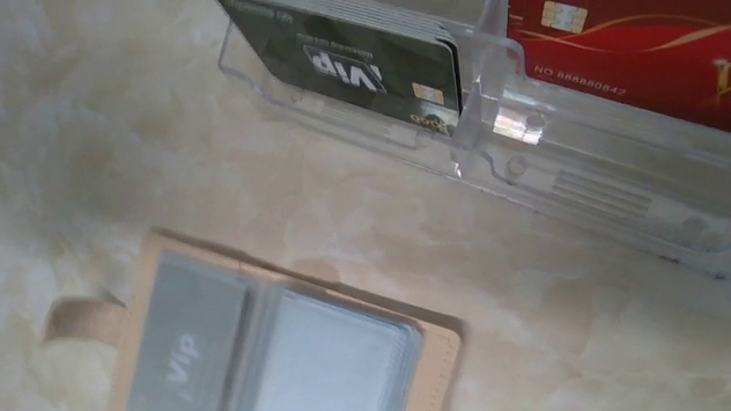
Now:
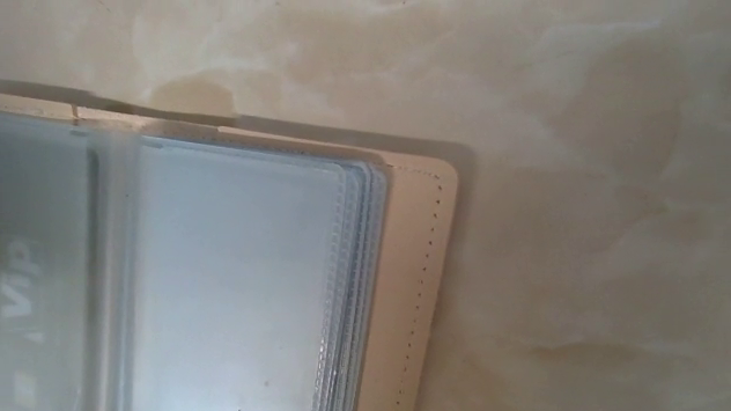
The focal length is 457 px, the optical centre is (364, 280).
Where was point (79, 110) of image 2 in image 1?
[243, 264]
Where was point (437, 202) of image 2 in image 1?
[447, 353]
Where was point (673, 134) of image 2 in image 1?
[586, 337]
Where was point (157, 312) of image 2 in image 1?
[273, 394]
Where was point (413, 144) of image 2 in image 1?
[442, 318]
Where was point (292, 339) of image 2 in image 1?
out of view
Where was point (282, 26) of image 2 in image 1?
[374, 240]
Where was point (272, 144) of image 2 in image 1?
[359, 303]
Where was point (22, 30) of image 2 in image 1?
[217, 213]
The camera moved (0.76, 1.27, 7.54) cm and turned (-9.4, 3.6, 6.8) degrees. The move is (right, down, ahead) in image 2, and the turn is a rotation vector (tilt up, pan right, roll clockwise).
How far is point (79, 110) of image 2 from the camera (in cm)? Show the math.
In image 1: (243, 264)
Lens distortion: small
With the camera's turn undone = (243, 264) rotated by (9.4, -3.6, -6.8) degrees = (204, 204)
Parallax in x = 204 - 79 = 125 px
Pixels from centre = 204 - 364 = -160 px
Depth = (focal length · move right - pixels from centre · move ahead) / parallax = (457 · 0.76 - (-160) · 7.54) / 125 = (347.32 - (-1206.4)) / 125 = 1553.72 / 125 = 12.4 cm
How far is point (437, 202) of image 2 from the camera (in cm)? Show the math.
In image 1: (447, 353)
Lens distortion: small
With the camera's turn undone = (447, 353) rotated by (9.4, -3.6, -6.8) degrees = (420, 269)
Parallax in y = 269 - 202 = 67 px
Pixels from centre = 269 - 280 = -11 px
Depth = (focal length · move down - pixels from centre · move ahead) / parallax = (457 · 1.27 - (-11) · 7.54) / 67 = (580.39 - (-82.94)) / 67 = 663.33 / 67 = 9.9 cm
